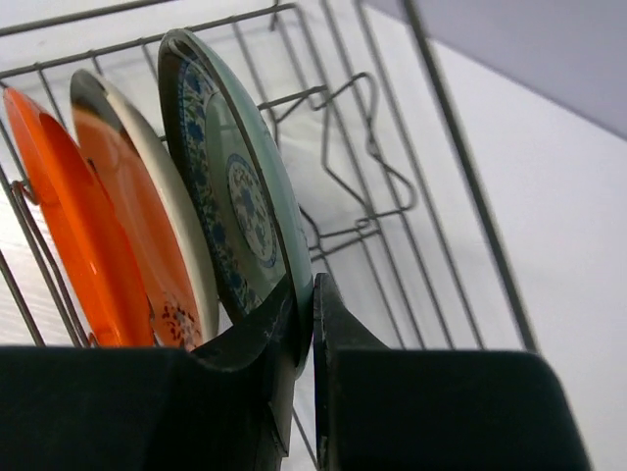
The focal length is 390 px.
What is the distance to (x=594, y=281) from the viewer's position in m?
0.37

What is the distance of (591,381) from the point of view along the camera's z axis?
1.191 ft

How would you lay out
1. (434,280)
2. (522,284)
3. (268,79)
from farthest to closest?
(522,284) → (434,280) → (268,79)

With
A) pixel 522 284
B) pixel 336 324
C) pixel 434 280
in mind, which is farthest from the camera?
pixel 522 284

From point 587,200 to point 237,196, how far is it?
35.0 cm

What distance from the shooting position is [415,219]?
31.4 centimetres

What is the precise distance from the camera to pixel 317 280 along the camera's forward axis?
0.432ft

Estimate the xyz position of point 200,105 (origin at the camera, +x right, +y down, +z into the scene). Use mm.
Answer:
(-55, -57, 172)

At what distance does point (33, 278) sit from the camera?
23.8 cm

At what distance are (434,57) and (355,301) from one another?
0.693 feet

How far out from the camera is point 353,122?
300 millimetres

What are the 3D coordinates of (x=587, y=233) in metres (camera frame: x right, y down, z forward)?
(0.255, 0.000, 0.365)

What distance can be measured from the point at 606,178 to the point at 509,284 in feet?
0.52

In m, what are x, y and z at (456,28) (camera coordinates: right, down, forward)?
(0.108, -0.165, 0.309)

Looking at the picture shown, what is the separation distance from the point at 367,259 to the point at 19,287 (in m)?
0.23

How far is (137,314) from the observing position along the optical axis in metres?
0.13

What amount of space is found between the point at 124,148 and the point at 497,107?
31.0 cm

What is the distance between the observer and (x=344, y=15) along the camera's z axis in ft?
0.98

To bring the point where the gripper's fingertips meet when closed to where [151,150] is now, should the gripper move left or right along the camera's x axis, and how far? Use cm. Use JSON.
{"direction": "left", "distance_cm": 5.2}

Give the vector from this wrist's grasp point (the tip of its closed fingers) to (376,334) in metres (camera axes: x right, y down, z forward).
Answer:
(0.048, 0.060, 0.152)

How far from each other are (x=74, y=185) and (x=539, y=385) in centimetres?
14.1

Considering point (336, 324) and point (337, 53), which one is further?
point (337, 53)

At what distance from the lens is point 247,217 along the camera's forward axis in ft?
0.58

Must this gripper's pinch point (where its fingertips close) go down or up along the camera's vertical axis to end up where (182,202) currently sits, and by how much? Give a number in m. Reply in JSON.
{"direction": "up", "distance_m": 0.029}

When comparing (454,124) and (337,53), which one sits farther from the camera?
(454,124)

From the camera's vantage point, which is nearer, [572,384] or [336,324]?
[336,324]

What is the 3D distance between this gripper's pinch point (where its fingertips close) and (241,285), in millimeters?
58
